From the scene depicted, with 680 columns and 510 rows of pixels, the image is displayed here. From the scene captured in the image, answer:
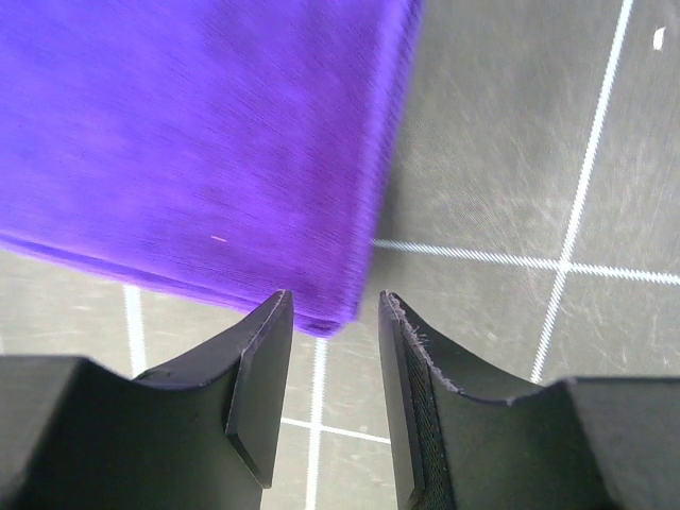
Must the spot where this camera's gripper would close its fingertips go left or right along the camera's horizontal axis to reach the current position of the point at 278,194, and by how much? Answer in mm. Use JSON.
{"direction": "left", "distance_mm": 25}

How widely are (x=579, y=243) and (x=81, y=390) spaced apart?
0.187 meters

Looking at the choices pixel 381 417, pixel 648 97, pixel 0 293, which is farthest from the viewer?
pixel 0 293

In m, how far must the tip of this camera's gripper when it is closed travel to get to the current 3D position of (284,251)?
0.053

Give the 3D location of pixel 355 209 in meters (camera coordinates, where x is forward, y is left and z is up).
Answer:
(0.180, -0.006, 0.019)

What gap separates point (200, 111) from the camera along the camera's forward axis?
0.595 feet

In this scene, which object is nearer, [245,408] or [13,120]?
[245,408]

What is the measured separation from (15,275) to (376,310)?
0.703 feet

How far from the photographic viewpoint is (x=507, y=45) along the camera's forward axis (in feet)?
0.523

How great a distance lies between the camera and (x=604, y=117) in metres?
0.160

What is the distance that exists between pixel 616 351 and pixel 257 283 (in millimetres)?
166

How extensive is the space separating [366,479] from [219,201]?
0.564 feet

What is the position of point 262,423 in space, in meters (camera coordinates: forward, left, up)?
(0.096, 0.018, -0.039)

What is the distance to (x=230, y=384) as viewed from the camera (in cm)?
6.9

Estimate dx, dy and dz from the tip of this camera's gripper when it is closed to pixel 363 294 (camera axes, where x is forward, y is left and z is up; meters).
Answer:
(0.052, -0.014, -0.001)

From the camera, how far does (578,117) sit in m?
0.161

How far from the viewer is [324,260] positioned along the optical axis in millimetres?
189

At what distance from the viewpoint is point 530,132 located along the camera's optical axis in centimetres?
16.6

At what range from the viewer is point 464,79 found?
0.544ft

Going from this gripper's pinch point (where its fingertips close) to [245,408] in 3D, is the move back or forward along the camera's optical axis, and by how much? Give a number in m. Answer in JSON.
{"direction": "back", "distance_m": 0.070}

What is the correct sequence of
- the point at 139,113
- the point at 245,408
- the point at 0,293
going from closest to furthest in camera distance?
the point at 245,408, the point at 139,113, the point at 0,293

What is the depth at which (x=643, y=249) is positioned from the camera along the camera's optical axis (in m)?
0.170

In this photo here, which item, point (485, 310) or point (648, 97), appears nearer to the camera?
point (648, 97)

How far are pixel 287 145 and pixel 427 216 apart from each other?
69 millimetres

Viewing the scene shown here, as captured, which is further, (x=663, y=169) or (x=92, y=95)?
(x=92, y=95)

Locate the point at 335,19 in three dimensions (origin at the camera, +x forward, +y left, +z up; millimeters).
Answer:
(161, 2, 91)

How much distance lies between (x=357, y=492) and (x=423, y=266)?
14.1 centimetres
